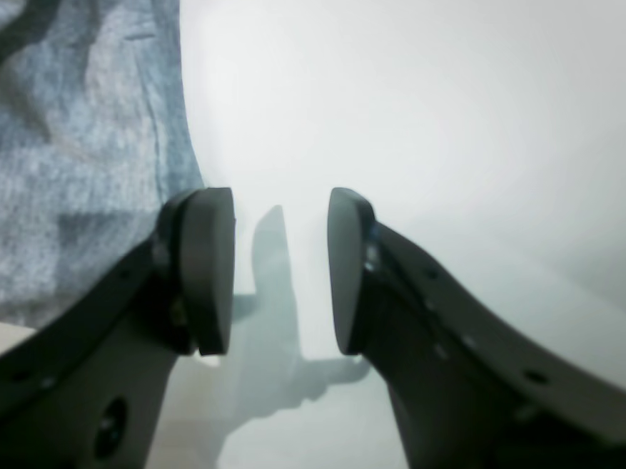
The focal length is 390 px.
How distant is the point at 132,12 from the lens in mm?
114

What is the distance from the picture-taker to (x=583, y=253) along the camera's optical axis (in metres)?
0.206

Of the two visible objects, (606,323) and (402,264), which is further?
(606,323)

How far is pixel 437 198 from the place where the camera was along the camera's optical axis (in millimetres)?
172

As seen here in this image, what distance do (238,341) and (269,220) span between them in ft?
0.176

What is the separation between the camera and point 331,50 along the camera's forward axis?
14.3 centimetres

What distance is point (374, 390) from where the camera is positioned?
0.628 feet

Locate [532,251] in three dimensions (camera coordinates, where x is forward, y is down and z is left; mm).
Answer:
(196, 9, -108)

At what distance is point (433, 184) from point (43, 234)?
0.147 meters

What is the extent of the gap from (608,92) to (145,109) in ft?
0.654

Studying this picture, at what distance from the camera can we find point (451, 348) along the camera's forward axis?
0.062 meters

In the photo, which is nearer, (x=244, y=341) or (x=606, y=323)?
(x=244, y=341)

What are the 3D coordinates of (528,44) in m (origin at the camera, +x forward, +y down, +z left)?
(0.165, -0.079, -0.089)

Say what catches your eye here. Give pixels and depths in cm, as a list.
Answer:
- grey cloth (7, 145): 11.9 cm

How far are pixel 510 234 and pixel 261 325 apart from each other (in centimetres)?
12.4

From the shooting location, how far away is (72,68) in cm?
11.7

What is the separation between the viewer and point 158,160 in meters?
0.125
